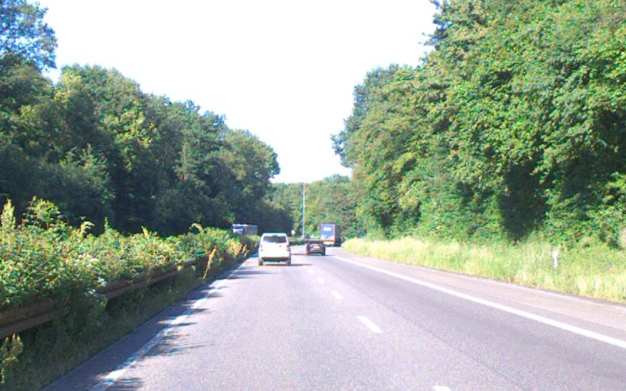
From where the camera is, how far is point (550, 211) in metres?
54.4

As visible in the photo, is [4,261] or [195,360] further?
[195,360]

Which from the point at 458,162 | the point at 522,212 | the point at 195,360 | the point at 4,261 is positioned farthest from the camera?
the point at 458,162

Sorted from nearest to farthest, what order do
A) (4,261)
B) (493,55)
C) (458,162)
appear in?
(4,261), (493,55), (458,162)

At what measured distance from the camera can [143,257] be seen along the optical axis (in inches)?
1008

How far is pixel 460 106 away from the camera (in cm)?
5707

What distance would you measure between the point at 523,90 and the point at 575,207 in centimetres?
819

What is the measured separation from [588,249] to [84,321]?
103 feet

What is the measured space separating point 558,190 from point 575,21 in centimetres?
1032

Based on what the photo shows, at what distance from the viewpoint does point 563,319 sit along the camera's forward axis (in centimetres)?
2364

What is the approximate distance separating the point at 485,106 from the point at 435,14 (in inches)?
784

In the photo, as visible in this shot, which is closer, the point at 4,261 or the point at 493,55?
the point at 4,261

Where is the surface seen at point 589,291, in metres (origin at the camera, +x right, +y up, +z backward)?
(7.47, -2.46, -33.81)

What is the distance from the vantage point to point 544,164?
5038 centimetres

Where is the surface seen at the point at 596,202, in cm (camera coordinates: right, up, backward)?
(1054, -24, -4692)

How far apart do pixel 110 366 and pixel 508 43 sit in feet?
139

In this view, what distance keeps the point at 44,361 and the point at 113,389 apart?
6.39 feet

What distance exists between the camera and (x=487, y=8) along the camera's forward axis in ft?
238

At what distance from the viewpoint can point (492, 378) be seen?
538 inches

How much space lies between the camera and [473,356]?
16.1m

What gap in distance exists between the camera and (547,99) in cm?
4342

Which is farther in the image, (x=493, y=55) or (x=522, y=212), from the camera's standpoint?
(x=522, y=212)

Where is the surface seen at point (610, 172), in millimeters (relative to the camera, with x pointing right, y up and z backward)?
(10564, 785, -44703)
